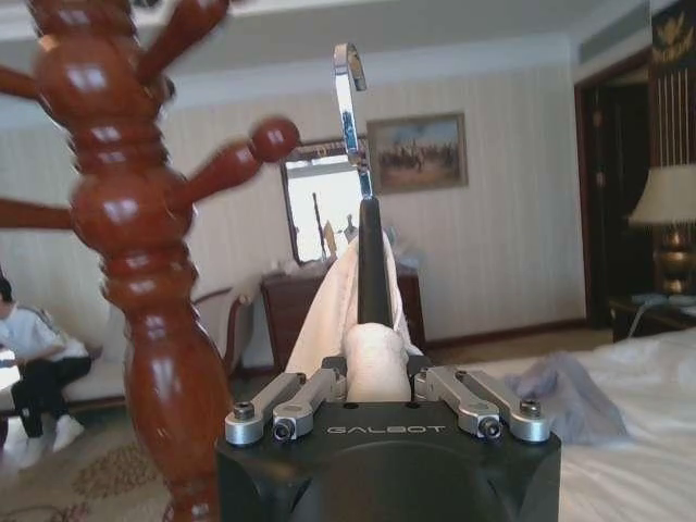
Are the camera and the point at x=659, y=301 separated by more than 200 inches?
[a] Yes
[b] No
[b]
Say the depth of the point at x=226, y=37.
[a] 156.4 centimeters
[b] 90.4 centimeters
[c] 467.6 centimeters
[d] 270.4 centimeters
[d]
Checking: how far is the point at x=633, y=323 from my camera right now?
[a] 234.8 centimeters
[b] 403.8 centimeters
[a]
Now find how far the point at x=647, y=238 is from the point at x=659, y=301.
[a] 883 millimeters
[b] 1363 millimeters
[b]
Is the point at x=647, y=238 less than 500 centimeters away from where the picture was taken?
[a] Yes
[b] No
[a]
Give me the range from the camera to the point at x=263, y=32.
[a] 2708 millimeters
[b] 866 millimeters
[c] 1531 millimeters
[a]
